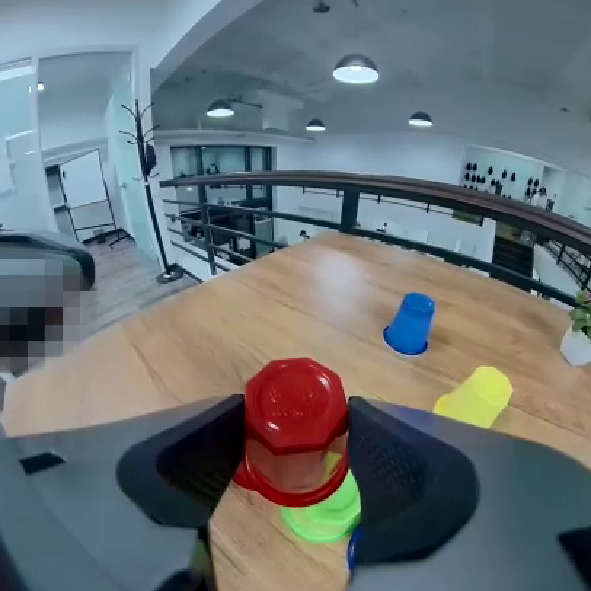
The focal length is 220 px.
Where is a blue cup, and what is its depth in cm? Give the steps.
Pixel: (409, 323)
Edges: (391, 319), (430, 328)
Size in the image = sqrt((430 - 391)**2 + (328 - 319)**2) = 40 px
Physical size ~ 5.7 cm
Distance = focal length * physical size / size in the image = 220 * 5.7 / 40 = 31.4 cm
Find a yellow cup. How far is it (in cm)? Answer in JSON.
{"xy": [473, 396], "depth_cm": 17.4}
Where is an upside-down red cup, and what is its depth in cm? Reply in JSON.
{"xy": [293, 430], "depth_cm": 8.2}
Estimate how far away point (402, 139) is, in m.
4.354
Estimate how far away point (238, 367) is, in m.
0.288
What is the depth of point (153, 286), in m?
2.065
